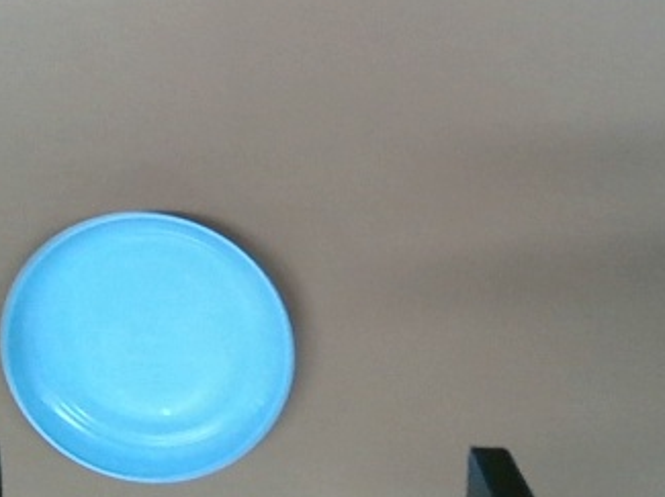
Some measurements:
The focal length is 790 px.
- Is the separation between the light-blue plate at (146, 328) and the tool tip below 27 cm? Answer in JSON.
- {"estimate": false}
